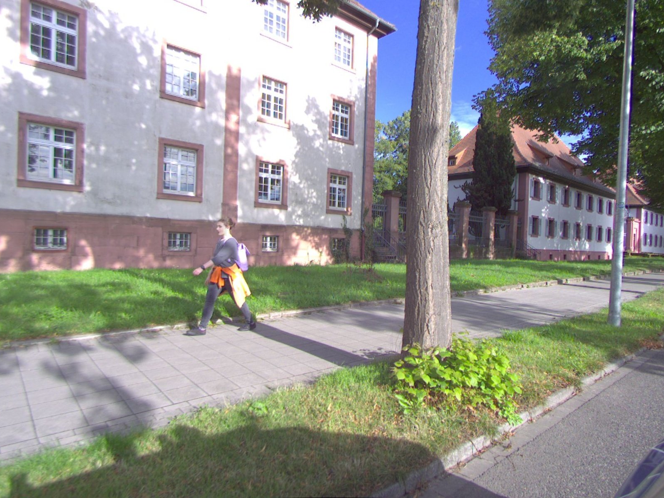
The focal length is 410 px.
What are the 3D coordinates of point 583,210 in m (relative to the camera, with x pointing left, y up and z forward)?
(-24.35, 3.58, 39.76)

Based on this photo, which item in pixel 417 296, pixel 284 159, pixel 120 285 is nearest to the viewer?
pixel 120 285

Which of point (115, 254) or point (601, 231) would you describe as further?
point (601, 231)

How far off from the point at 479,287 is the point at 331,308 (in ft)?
17.2

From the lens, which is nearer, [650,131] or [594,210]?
[650,131]

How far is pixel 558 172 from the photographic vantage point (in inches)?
1359

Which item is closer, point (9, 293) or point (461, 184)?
point (9, 293)

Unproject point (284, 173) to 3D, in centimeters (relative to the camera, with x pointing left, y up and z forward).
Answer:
(202, 307, 1737)

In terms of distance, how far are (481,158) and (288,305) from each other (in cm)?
2697

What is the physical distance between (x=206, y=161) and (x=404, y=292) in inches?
367

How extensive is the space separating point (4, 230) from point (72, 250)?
1683 millimetres

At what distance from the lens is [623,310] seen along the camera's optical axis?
8738 mm

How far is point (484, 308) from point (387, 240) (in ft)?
44.4

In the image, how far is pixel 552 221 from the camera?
1412 inches

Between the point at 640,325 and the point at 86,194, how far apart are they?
47.2 ft

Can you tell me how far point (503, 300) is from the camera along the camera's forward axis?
31.9 ft

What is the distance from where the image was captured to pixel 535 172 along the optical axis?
108ft

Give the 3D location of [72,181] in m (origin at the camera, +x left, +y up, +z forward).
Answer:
(7.88, 1.97, 12.55)

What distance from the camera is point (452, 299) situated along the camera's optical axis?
9470 millimetres

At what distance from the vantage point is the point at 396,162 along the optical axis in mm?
45892

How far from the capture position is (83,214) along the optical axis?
12573mm

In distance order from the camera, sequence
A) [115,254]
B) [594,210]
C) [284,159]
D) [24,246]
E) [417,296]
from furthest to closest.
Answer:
[594,210], [284,159], [115,254], [24,246], [417,296]

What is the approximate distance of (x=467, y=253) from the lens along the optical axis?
87.4ft
